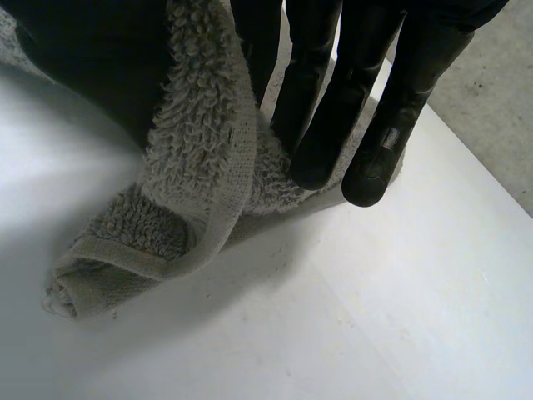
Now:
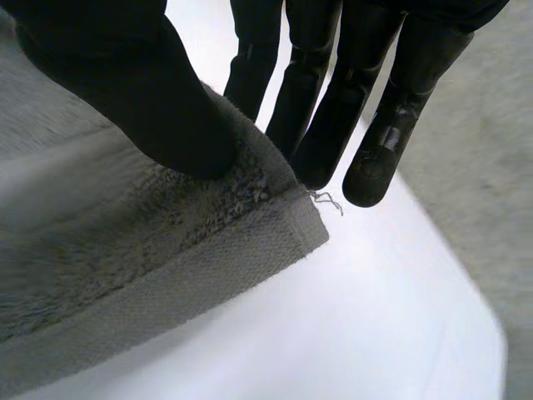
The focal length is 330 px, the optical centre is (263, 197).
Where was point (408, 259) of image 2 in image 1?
[525, 245]
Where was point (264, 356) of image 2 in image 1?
[462, 334]
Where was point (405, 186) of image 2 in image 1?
[491, 175]
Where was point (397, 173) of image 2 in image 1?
[480, 163]
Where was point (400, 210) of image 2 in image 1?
[498, 197]
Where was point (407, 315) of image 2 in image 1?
out of view
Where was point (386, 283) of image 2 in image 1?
[520, 267]
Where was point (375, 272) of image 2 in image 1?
[506, 255]
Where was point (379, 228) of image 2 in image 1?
[491, 213]
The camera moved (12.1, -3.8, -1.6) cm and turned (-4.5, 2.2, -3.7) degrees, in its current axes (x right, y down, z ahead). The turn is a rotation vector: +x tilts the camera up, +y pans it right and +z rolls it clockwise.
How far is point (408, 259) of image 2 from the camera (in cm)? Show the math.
Same point in image 1: (525, 245)
Lens distortion: small
Without the rotation = (525, 245) rotated by (4.5, -2.2, 3.7) degrees = (500, 234)
Disparity in x = 500 − 408 = 92 px
Pixels from centre = 500 − 263 = 237 px
Depth = (focal length × move right − pixels from centre × move ahead) / disparity = (330 × 12.1 − 237 × (-1.6)) / 92 = (3993 − (-379.2)) / 92 = 4372.2 / 92 = 47.5 cm
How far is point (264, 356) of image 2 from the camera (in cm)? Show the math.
Same point in image 1: (462, 334)
Lens distortion: small
Without the rotation = (462, 334) rotated by (4.5, -2.2, 3.7) degrees = (432, 313)
Disparity in x = 432 − 264 = 168 px
Pixels from centre = 432 − 263 = 169 px
Depth = (focal length × move right − pixels from centre × move ahead) / disparity = (330 × 12.1 − 169 × (-1.6)) / 168 = (3993 − (-270.4)) / 168 = 4263.4 / 168 = 25.4 cm
